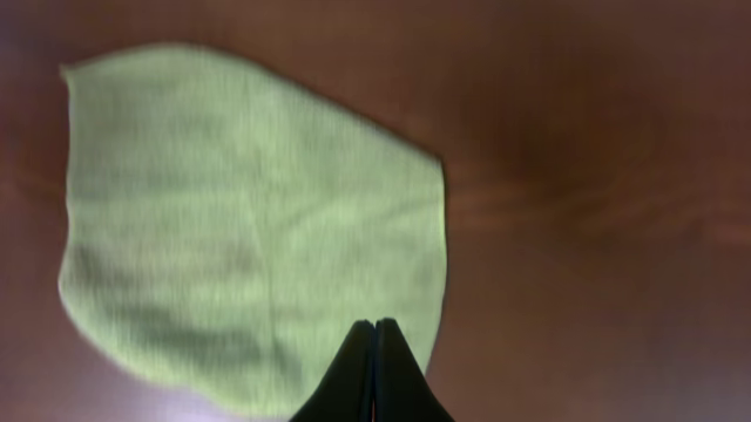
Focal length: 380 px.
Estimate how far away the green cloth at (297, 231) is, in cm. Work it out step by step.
Actual size: about 30.6 cm
Opposite edges: (69, 226), (444, 235)
Size in the image = sqrt((444 - 69)^2 + (235 - 226)^2) = 375 px
Distance = focal length * actual size / size in the image = 380 * 30.6 / 375 = 31.0 cm
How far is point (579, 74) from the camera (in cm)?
33.7
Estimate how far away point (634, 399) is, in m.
0.298
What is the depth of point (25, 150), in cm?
31.7
